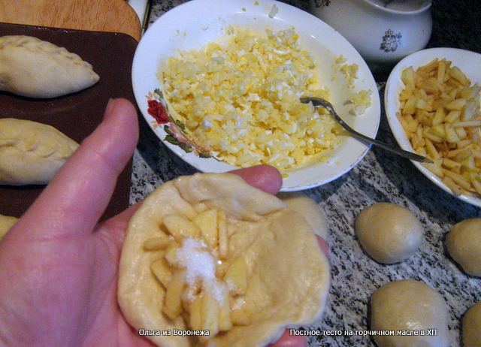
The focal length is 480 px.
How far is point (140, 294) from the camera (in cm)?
28.7
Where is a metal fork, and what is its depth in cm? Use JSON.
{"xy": [358, 134], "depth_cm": 39.8}
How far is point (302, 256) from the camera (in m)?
0.29
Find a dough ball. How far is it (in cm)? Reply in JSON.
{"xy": [388, 232], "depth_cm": 38.6}
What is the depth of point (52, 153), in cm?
35.9
